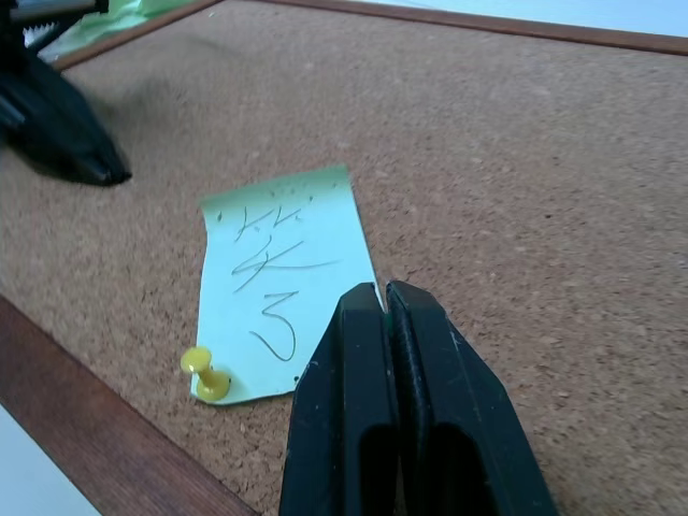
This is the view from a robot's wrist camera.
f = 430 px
yellow pushpin (x, y) = (205, 374)
